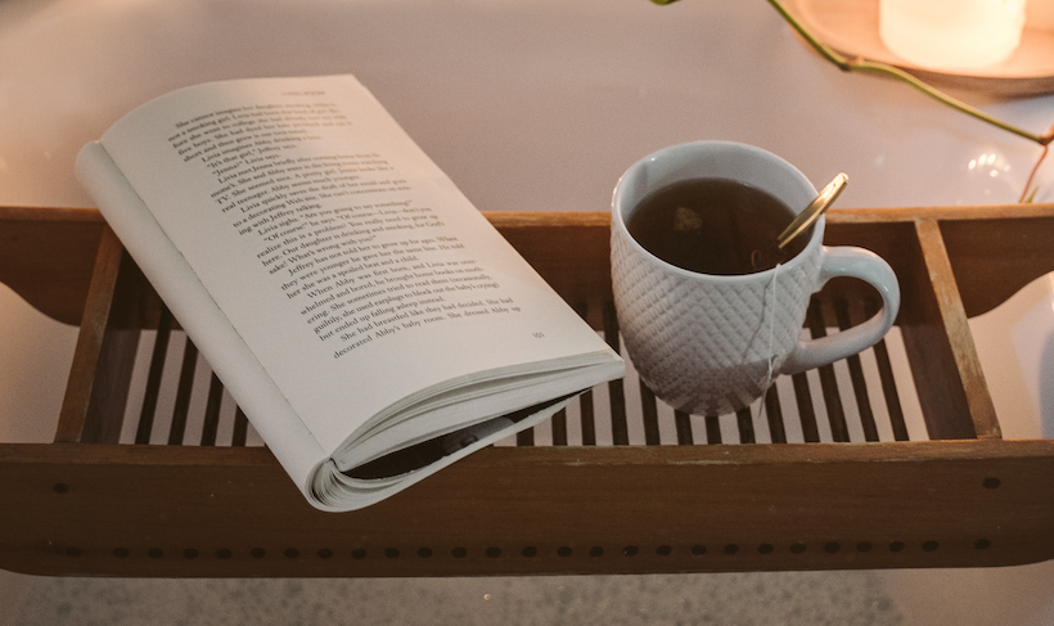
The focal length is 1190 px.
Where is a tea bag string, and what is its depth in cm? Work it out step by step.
Pixel: (770, 338)
Endpoints: (764, 415), (777, 264)
Span in pixels = sqrt((777 - 764)^2 + (415 - 264)^2) = 152 px
Actual span: about 6.7 cm
Depth = focal length * actual span / span in pixels = 1190 * 6.7 / 152 = 52.5 cm
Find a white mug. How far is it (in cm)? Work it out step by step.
Pixel: (730, 311)
Endpoints: (612, 201), (828, 363)
Span in pixels = sqrt((828 - 612)^2 + (363 - 201)^2) = 270 px
Actual span: about 11.4 cm
Depth = focal length * actual span / span in pixels = 1190 * 11.4 / 270 = 50.2 cm
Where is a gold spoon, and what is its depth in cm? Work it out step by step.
Pixel: (812, 210)
Endpoints: (779, 247), (846, 176)
Span in pixels = sqrt((846 - 779)^2 + (247 - 176)^2) = 98 px
Actual span: about 4.0 cm
Depth = focal length * actual span / span in pixels = 1190 * 4.0 / 98 = 48.6 cm
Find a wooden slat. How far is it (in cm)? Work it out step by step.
Pixel: (947, 351)
Endpoints: (924, 220), (963, 436)
Span in pixels = sqrt((963 - 924)^2 + (436 - 220)^2) = 219 px
Actual span: about 10.0 cm
Depth = focal length * actual span / span in pixels = 1190 * 10.0 / 219 = 54.3 cm
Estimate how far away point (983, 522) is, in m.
0.523
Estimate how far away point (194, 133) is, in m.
0.560
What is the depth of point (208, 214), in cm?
52.6
